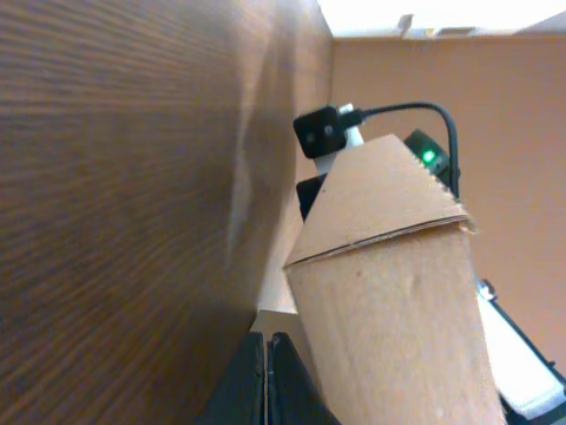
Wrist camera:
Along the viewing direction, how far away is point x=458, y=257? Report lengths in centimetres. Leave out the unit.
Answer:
8.0
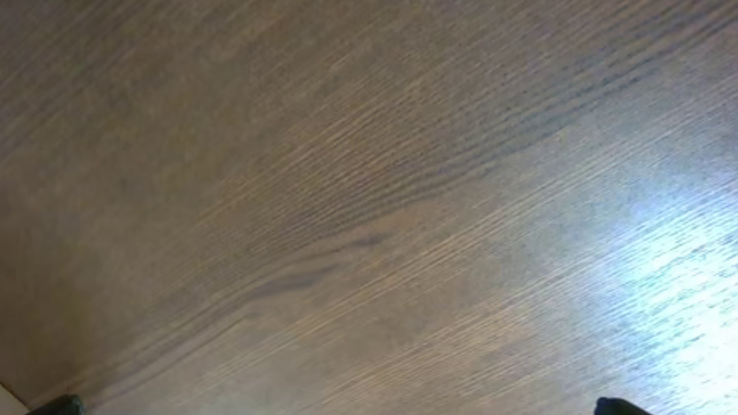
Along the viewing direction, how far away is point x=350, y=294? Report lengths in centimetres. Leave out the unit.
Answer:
31.8
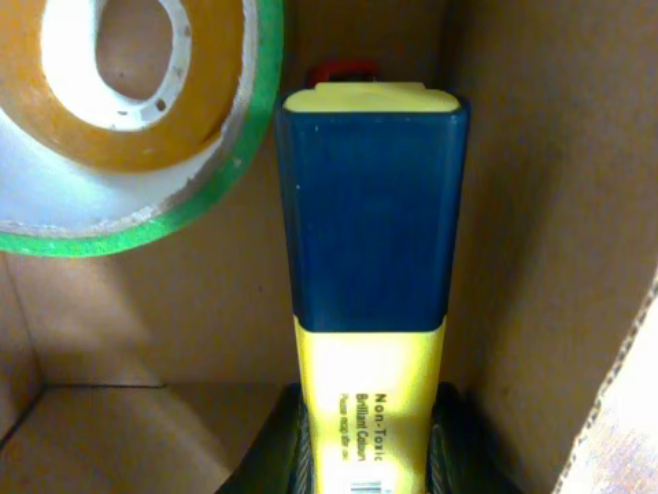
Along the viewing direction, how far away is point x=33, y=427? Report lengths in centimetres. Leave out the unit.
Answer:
16.3
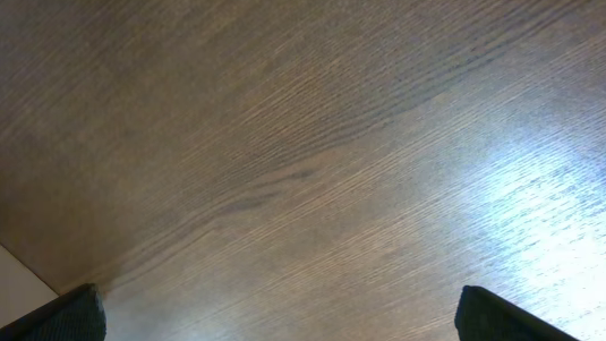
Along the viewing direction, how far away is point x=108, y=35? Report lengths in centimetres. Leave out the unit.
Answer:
28.4
